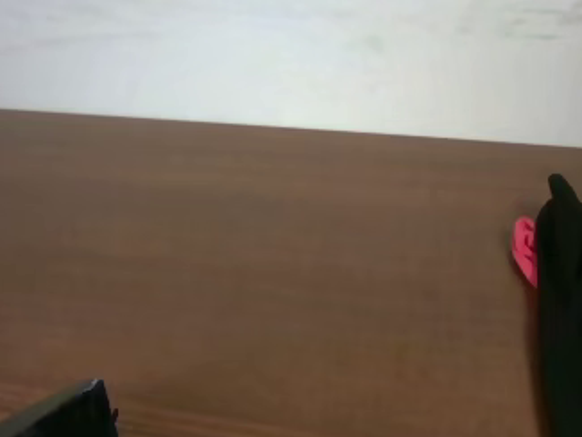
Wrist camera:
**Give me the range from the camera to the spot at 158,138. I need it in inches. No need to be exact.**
25 inches

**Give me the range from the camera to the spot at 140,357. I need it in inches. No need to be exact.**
14 inches

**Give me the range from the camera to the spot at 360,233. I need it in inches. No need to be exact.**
18 inches

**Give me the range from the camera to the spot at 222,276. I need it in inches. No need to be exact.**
17 inches

